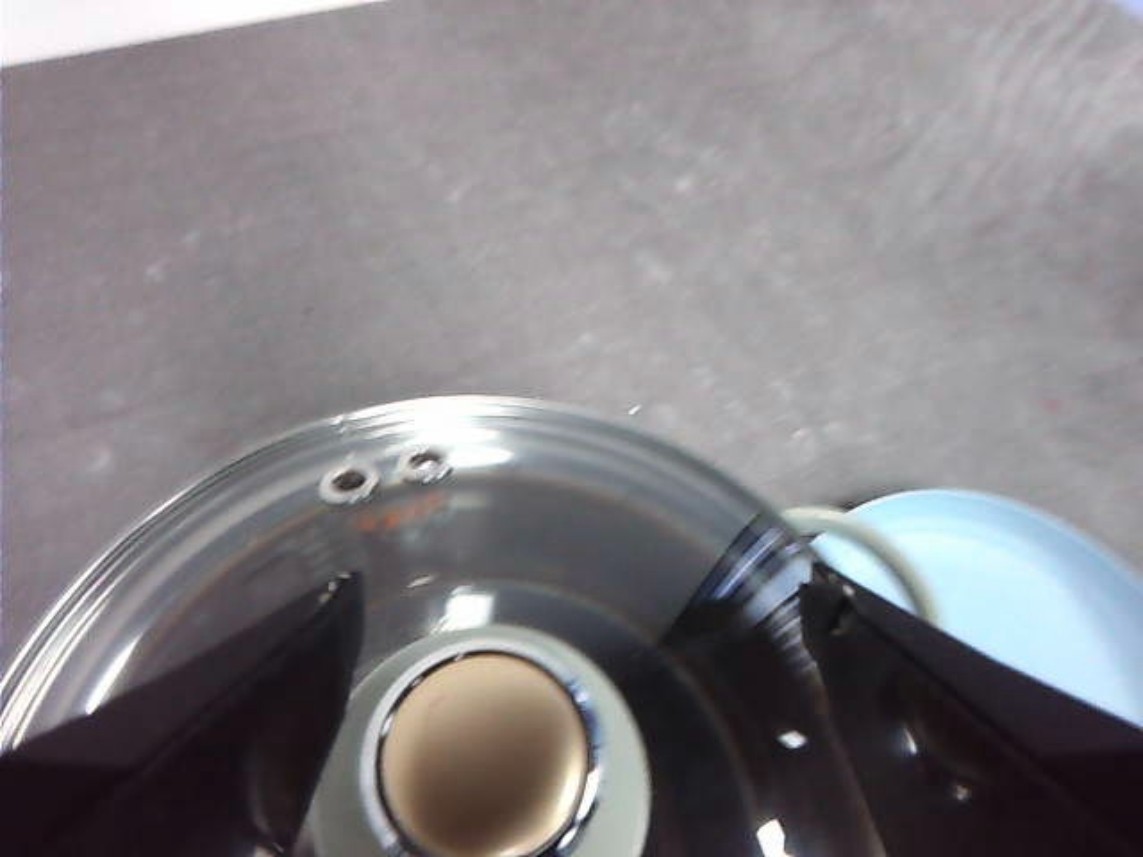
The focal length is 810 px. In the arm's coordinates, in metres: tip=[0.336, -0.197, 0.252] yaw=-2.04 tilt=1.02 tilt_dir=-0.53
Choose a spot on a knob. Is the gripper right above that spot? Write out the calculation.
Knob: at (486, 759)
Where the gripper would land: (567, 727)
Error right in the picture ~ -0.016 m
Error up in the picture ~ -0.007 m
Picture right, in the arm's axes = (cos(yaw), sin(yaw)) = (cos(-2.04), sin(-2.04)) = (-0.452, -0.892)
Picture up, in the arm's axes = (-sin(yaw), cos(yaw)) = (0.892, -0.452)
Move = error right * picture right + error up * picture up = -0.016 * (-0.452, -0.892) + (-0.007) * (0.892, -0.452) = (0.001, 0.017) m
New position = tip + move = (0.336, -0.197) + (0.001, 0.017) = (0.337, -0.180) m
Distance to move = sqrt(0.001**2 + 0.017**2) = 0.017 m
Lined up (within 0.02 m)? 0.017 < 0.02, so yes
